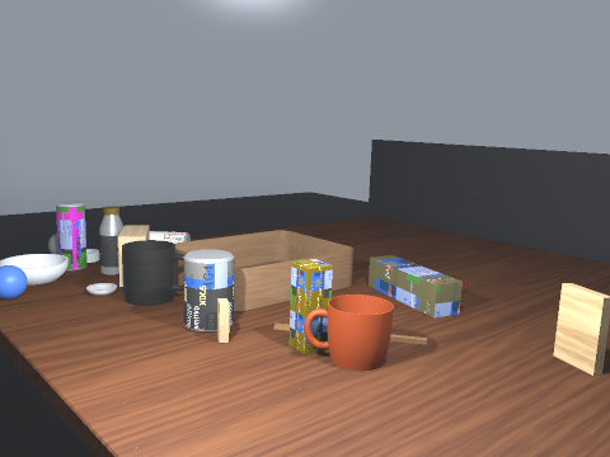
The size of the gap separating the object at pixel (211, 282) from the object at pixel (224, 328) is 0.6 inches.
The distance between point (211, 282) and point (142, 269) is 6.8 inches.
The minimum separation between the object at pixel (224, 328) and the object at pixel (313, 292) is 3.3 inches.
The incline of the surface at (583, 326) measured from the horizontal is 90 deg.
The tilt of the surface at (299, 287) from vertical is 0 deg.
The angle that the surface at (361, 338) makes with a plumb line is 3 deg.
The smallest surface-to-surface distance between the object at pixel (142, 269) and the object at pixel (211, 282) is 3.0 inches.
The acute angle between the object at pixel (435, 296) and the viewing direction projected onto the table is 27 deg.
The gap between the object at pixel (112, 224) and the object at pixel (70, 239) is 1.6 inches.
